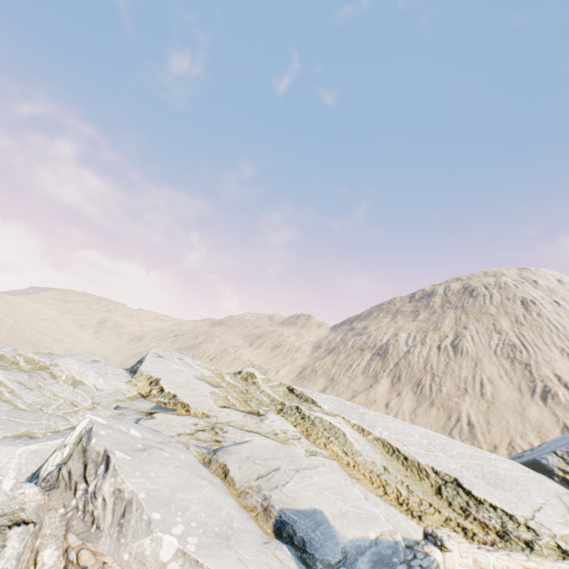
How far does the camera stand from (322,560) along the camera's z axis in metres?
5.29

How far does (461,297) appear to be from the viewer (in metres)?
72.2

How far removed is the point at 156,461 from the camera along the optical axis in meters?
5.38

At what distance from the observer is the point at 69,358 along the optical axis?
12.4 m

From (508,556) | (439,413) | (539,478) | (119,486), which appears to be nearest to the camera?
(119,486)

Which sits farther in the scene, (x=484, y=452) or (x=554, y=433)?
(x=554, y=433)

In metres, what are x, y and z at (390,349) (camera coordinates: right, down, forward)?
(21.94, 13.49, 58.75)

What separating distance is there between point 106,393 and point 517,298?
254 feet

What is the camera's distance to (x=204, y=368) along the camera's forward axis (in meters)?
15.0

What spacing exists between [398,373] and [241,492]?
5123 cm

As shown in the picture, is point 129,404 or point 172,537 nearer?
point 172,537

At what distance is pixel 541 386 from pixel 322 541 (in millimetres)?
50033

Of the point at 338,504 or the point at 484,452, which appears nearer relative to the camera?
the point at 338,504

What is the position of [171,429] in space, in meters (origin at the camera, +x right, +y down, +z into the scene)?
(-3.79, 4.87, 9.52)

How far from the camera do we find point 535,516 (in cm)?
955

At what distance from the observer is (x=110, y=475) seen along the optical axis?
4672mm

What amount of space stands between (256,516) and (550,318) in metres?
69.9

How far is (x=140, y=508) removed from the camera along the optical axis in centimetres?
437

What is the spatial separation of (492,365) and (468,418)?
13.8m

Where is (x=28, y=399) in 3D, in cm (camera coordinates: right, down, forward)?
(-832, 375, 927)

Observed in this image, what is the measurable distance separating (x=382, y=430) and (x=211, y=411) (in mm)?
7552

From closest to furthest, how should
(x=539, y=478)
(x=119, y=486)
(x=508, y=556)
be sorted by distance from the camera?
1. (x=119, y=486)
2. (x=508, y=556)
3. (x=539, y=478)

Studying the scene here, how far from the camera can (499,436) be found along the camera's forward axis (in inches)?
1330
